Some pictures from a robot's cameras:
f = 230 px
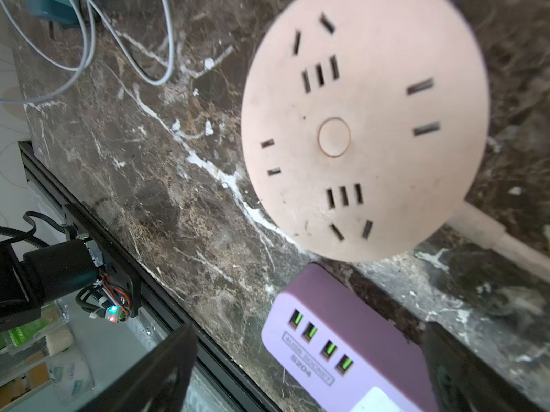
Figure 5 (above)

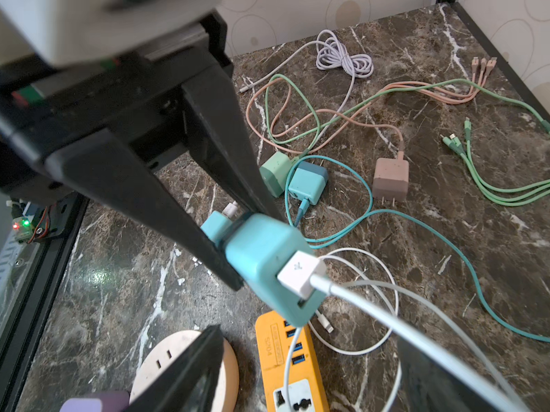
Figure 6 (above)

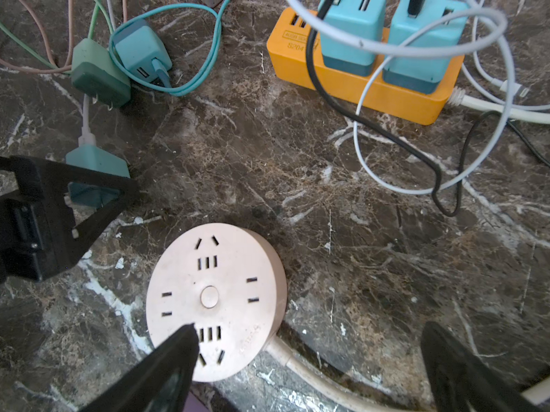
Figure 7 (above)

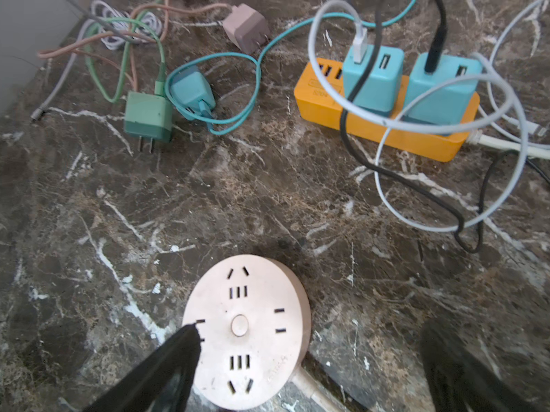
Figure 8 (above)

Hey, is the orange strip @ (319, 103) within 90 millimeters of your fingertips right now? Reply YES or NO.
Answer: NO
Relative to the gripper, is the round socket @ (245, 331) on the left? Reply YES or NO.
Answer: YES
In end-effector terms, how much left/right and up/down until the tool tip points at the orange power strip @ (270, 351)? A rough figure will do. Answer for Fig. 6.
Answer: The offset is 36 millimeters to the left and 133 millimeters down.
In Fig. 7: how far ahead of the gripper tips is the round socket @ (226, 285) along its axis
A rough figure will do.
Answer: Looks like 61 millimeters.
